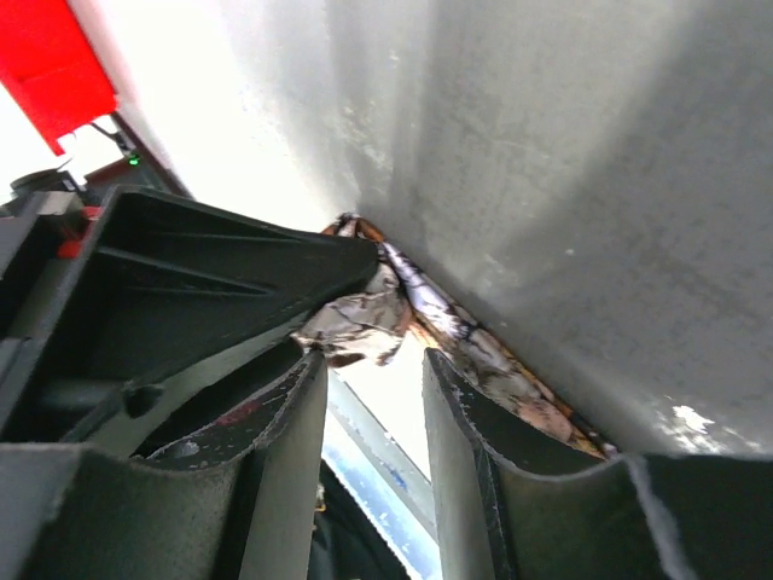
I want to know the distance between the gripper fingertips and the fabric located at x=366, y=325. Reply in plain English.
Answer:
The gap from the gripper tips to the fabric located at x=366, y=325 is around 1.8 centimetres.
